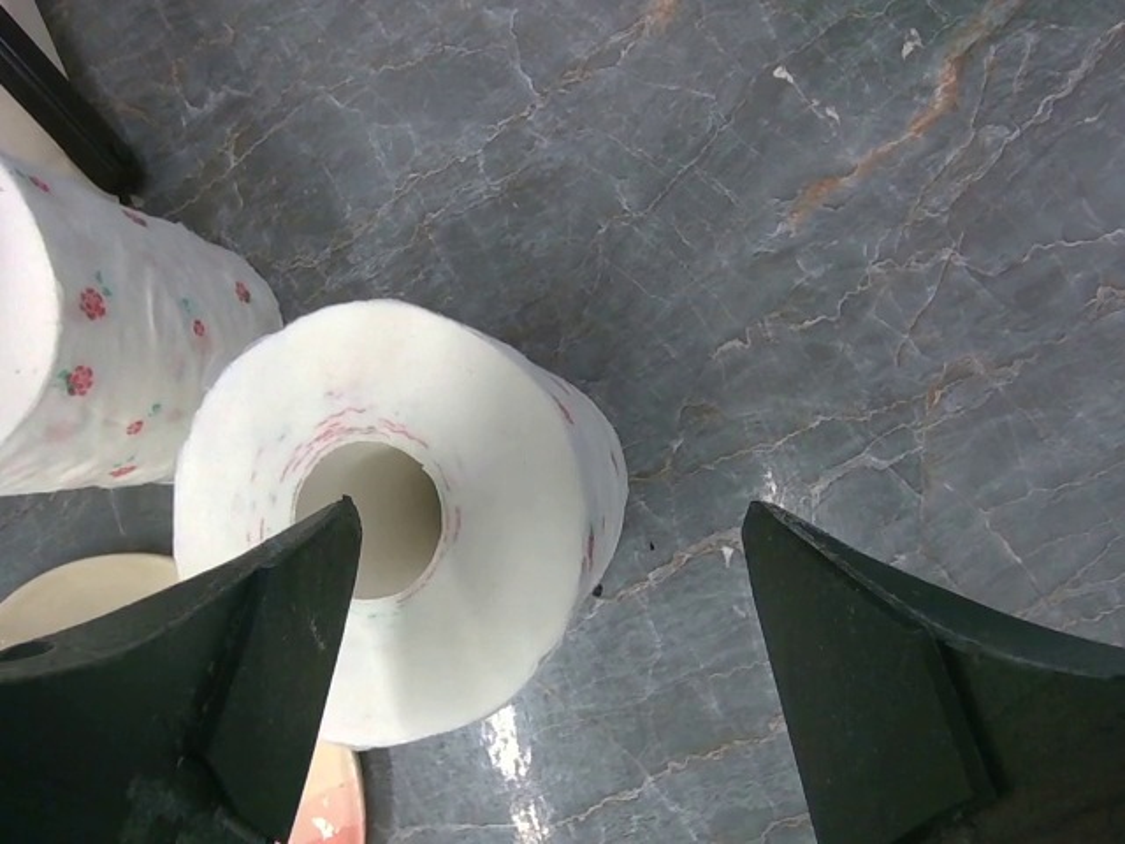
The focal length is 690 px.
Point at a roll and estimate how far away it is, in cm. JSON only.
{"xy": [482, 470], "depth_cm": 16.1}
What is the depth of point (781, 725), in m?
0.26
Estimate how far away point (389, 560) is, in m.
0.17
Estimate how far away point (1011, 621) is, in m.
0.08
